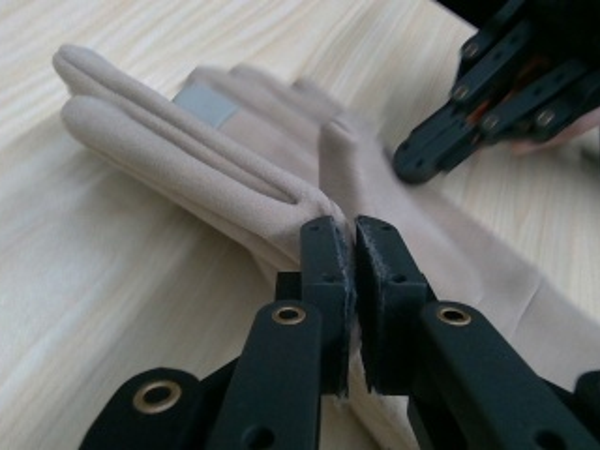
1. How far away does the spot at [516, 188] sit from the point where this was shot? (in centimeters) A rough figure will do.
Seen from the camera, the spot at [516, 188] lies at a depth of 26 centimeters.
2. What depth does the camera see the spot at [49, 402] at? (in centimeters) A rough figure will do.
The distance from the camera to the spot at [49, 402] is 12 centimeters.
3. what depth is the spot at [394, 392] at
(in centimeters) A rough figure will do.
The distance between the lens and the spot at [394, 392] is 8 centimeters.
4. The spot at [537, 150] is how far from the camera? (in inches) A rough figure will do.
In camera coordinates, the spot at [537, 150] has a depth of 11 inches.
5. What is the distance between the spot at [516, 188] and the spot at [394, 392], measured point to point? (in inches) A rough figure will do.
The spot at [516, 188] and the spot at [394, 392] sit about 9 inches from each other.
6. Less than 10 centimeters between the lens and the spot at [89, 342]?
No
